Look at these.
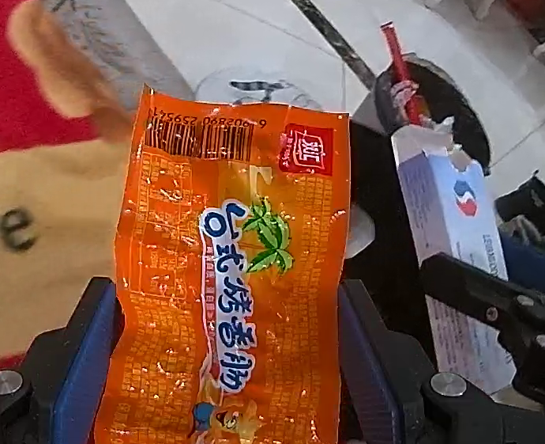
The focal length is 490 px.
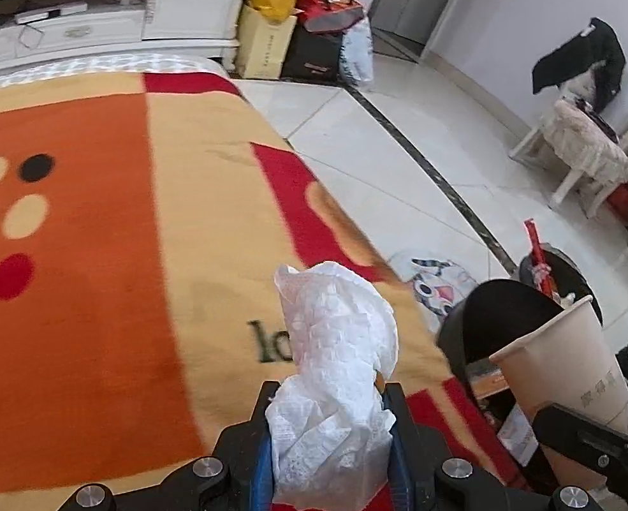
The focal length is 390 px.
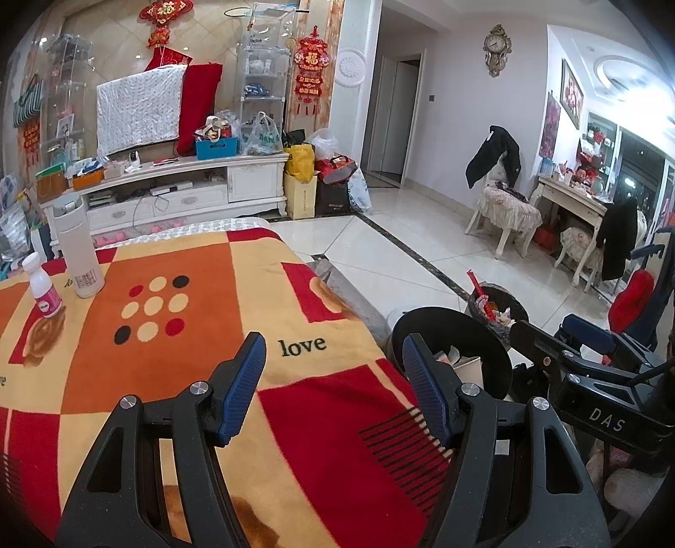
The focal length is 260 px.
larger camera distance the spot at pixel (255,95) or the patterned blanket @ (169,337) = the spot at pixel (255,95)
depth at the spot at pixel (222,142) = 141.0cm
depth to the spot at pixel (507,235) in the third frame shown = 165.5cm
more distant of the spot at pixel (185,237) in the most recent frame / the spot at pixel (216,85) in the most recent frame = the spot at pixel (216,85) in the most recent frame
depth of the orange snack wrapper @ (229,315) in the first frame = 12.0cm
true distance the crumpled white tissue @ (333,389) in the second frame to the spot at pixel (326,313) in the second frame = 2.5cm
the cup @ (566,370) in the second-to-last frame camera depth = 13.4cm
